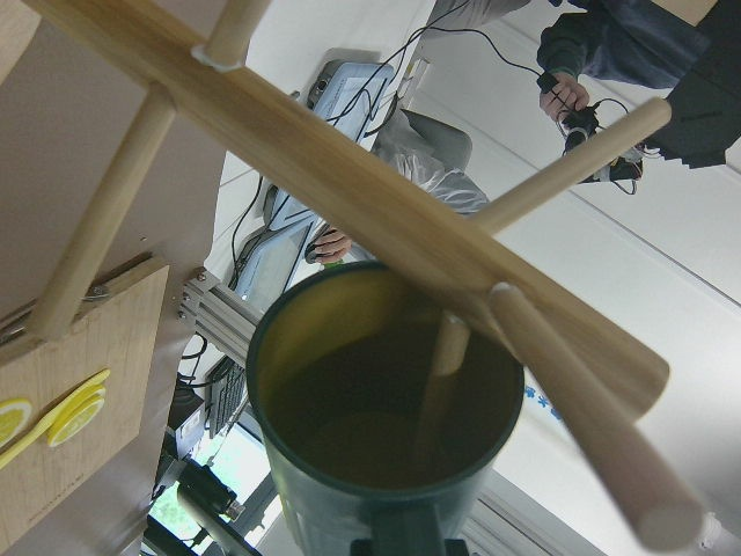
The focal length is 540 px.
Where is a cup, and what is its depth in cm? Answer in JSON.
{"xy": [340, 353], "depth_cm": 20.0}
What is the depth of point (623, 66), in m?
1.323
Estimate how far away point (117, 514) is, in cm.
91.2
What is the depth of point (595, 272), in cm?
242.2
